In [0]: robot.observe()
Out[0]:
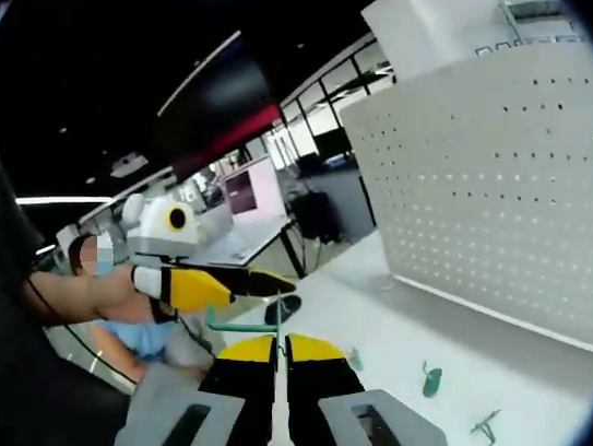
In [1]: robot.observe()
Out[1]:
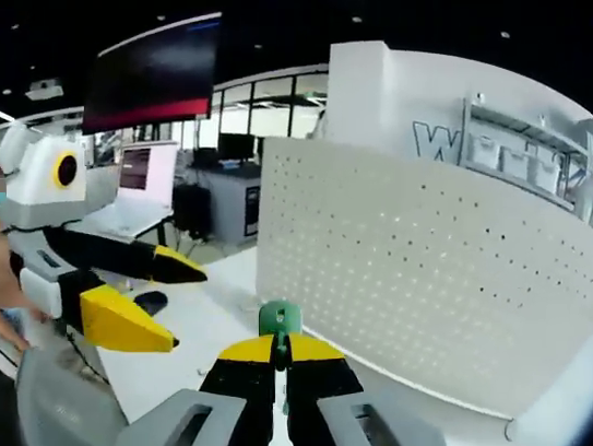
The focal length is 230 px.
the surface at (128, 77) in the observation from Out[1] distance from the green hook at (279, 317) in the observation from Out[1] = 83 centimeters.
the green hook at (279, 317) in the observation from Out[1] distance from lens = 12 centimeters.
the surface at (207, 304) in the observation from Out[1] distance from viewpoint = 49 centimeters.
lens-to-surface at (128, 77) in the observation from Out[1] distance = 48 centimeters.
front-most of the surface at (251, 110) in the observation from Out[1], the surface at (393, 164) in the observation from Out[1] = The surface at (393, 164) in the observation from Out[1].
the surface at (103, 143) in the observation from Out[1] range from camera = 306 centimeters.
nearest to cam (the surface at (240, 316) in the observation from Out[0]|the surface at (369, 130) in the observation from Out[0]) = The surface at (369, 130) in the observation from Out[0].
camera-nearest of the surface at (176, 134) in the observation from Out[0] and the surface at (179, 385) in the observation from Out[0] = The surface at (179, 385) in the observation from Out[0].
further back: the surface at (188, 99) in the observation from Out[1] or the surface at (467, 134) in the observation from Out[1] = The surface at (467, 134) in the observation from Out[1].
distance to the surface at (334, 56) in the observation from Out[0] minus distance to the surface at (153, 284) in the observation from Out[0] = 320 centimeters.
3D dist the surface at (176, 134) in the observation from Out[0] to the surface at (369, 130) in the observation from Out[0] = 77 centimeters.
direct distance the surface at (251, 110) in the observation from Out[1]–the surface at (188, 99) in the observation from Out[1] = 429 centimeters.
